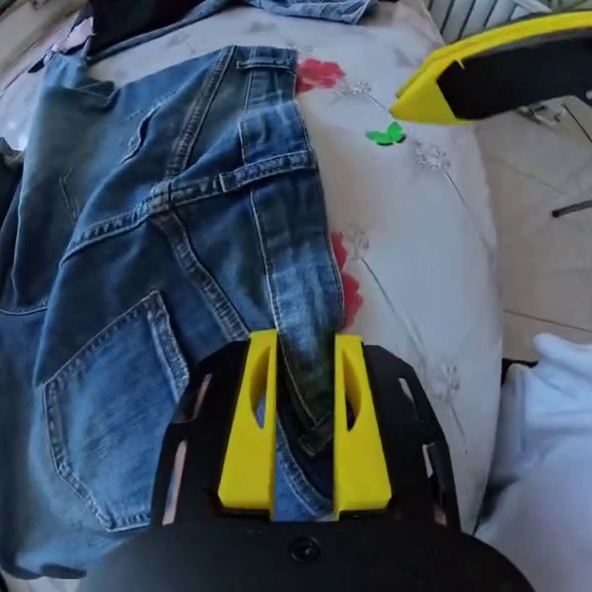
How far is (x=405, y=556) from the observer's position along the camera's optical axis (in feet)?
0.12

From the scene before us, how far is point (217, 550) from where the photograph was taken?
0.129 ft

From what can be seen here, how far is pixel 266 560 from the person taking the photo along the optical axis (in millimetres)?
38

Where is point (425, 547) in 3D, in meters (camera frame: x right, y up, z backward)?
(0.026, -0.050, -0.037)

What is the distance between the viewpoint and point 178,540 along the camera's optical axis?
0.132 ft

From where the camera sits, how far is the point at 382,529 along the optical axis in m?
0.04

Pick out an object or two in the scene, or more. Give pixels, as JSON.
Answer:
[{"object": "waistband", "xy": [258, 59]}]

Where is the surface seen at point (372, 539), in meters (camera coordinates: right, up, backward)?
(0.015, -0.048, -0.040)

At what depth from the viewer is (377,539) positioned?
40 mm

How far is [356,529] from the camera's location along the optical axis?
43mm

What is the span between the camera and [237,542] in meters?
0.04
